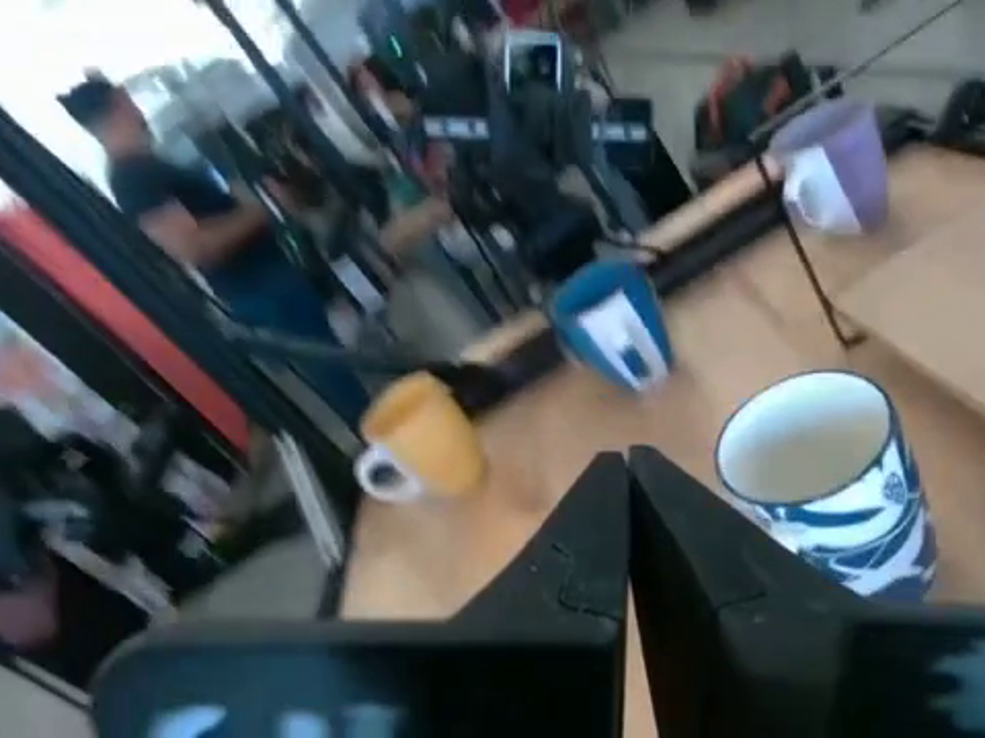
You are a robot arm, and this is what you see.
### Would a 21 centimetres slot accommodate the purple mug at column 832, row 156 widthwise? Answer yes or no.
yes

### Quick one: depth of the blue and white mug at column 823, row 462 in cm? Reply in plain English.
The depth is 31.7 centimetres.

